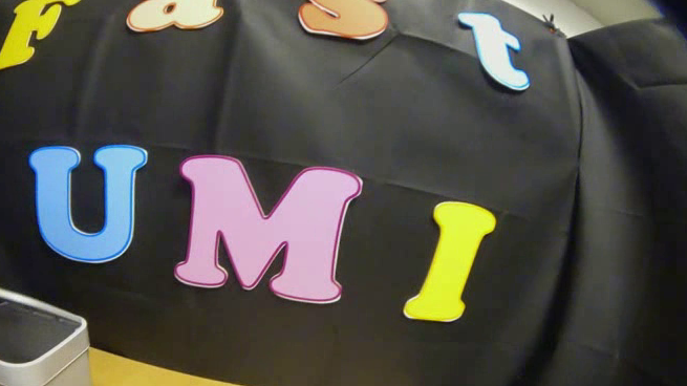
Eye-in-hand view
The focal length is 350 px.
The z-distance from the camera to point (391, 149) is 69 cm.
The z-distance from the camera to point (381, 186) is 69 cm.
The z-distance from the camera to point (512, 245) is 75 cm.
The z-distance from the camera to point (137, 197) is 63 cm.
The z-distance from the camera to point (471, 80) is 72 cm.
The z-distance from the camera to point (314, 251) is 69 cm.
